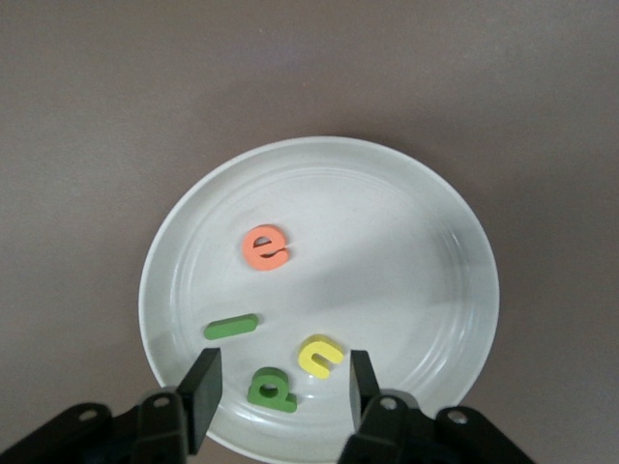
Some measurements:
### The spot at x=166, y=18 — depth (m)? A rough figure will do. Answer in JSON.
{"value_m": 0.19}

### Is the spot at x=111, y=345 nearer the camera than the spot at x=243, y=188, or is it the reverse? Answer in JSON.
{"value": "spot at x=243, y=188"}

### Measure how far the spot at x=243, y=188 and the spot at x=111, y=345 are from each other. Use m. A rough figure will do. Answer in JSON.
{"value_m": 0.14}

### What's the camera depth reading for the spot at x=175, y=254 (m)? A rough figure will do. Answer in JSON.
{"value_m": 0.20}

